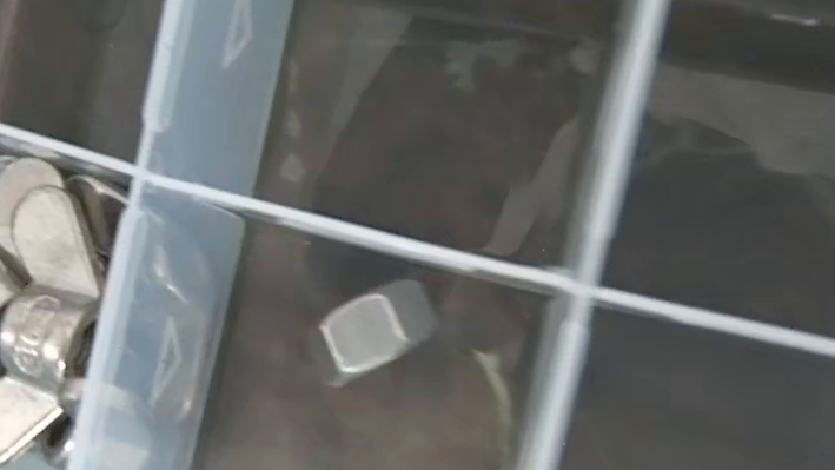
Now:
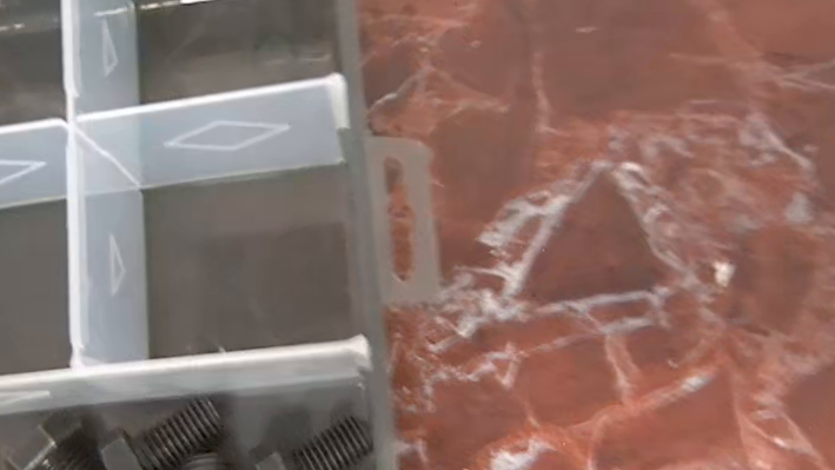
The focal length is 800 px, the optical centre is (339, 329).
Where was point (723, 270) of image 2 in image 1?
out of view
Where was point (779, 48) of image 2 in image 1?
out of view
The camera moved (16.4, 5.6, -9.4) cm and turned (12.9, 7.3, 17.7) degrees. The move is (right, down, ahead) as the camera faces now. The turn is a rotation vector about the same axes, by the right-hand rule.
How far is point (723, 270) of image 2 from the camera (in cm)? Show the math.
Match in image 1: out of view, so can't triangulate
Estimated depth ≈ 24.3 cm
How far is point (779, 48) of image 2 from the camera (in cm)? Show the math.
Match in image 1: out of view, so can't triangulate
Estimated depth ≈ 25.2 cm
